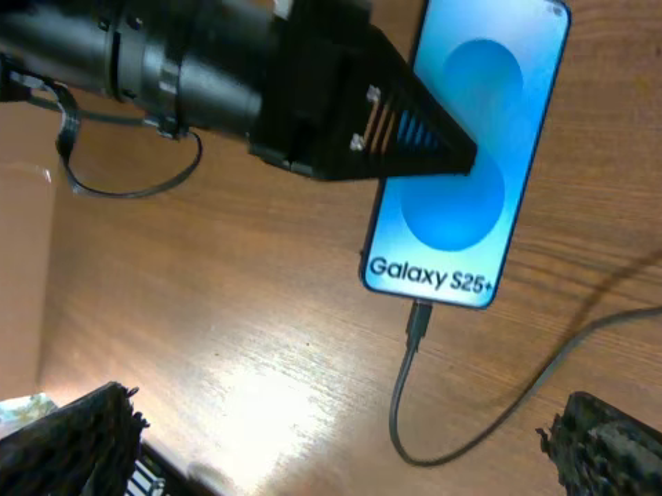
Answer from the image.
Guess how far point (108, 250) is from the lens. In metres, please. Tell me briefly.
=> Close to 0.669 meters.
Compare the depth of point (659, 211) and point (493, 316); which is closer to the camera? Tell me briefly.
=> Point (659, 211), I think.
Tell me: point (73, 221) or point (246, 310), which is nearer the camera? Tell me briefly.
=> Point (246, 310), by the look of it.
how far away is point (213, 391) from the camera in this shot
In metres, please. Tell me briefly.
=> Around 0.503 meters.
